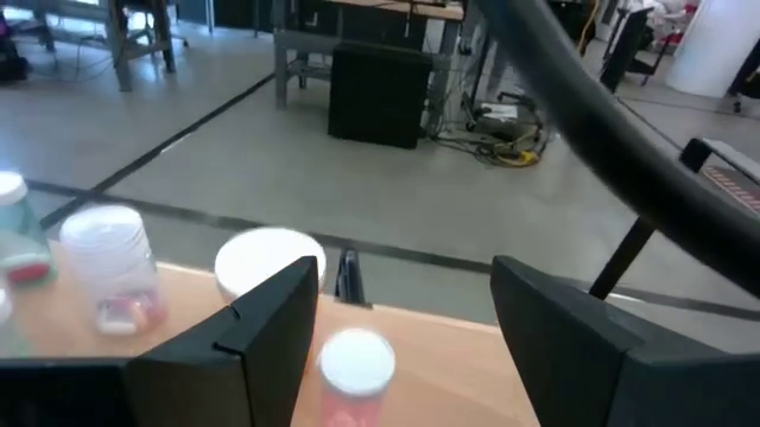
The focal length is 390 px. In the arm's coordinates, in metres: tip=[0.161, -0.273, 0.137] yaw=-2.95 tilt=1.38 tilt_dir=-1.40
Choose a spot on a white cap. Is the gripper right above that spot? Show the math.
White cap: pixel (355, 374)
Where the gripper would land: (395, 373)
Offset right in the image ≈ -0.014 m
Offset up in the image ≈ -0.001 m
Image right, in the arm's axes = (cos(yaw), sin(yaw)) = (cos(-2.95), sin(-2.95)) = (-0.982, -0.190)
Image up, in the arm's axes = (-sin(yaw), cos(yaw)) = (0.190, -0.982)
Move = offset right × image right + offset up × image up = -0.014 × (-0.982, -0.190) + (-0.001) × (0.190, -0.982) = (0.014, 0.004) m
Goal = tip + move = (0.161, -0.273) + (0.014, 0.004) = (0.175, -0.269) m
Length of the move = √(0.014² + 0.004²) = 0.015 m
Lined up (within 0.02 m)? 0.015 < 0.02, so yes
